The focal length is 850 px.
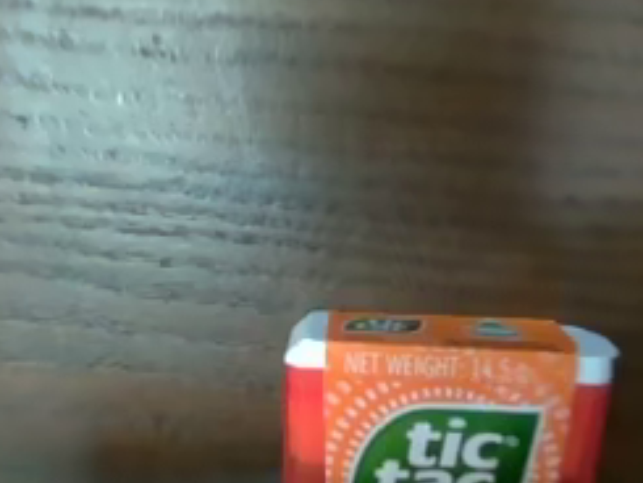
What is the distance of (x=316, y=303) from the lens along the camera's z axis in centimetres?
11.0

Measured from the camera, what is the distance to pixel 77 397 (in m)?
0.112

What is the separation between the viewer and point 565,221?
0.107 m

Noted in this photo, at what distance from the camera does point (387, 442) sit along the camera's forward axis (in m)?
0.093

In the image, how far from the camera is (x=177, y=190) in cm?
10.8

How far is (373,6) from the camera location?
0.341 ft

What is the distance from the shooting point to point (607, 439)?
111 mm

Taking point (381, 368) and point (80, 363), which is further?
point (80, 363)

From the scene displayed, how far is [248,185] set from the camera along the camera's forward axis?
108mm

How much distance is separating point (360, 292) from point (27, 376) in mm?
45

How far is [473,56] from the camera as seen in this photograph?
105 mm

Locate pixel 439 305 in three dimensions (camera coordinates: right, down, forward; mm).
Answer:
(15, 8, 110)

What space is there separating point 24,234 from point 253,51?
37 millimetres

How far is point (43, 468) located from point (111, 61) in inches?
2.12

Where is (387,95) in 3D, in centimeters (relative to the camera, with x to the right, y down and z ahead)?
(0.8, -1.8, 10.6)

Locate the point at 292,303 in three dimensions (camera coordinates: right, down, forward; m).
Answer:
(-0.004, 0.008, 0.110)

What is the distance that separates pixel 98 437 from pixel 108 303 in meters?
0.018

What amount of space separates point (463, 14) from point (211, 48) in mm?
31
